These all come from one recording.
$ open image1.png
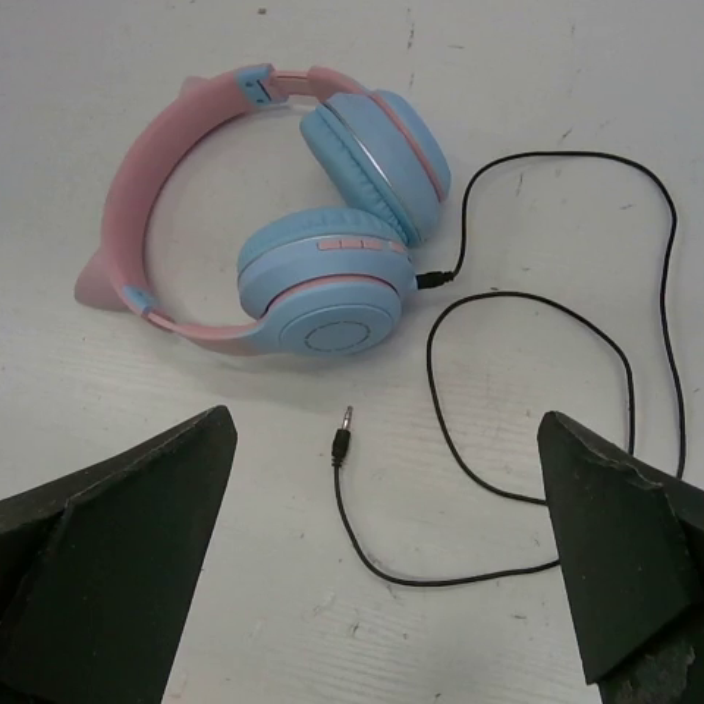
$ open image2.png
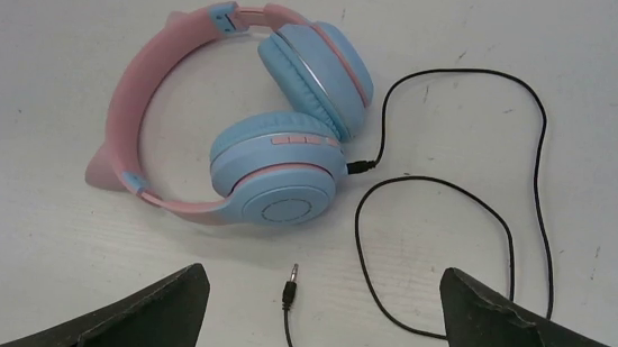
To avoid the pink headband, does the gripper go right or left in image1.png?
right

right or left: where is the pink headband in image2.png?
left

